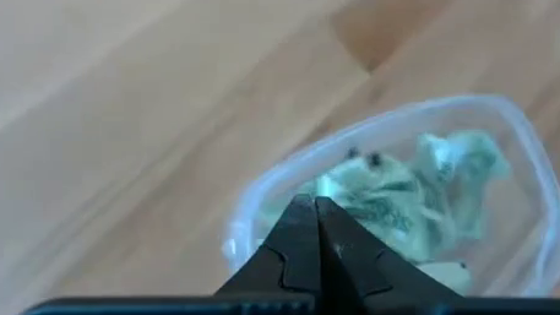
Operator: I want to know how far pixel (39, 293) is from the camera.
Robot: 0.166m.
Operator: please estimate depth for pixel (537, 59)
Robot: 0.245m.
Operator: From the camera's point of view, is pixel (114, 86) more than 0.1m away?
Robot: Yes.
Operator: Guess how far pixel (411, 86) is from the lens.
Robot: 0.221m.
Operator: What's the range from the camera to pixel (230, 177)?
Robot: 0.190m.
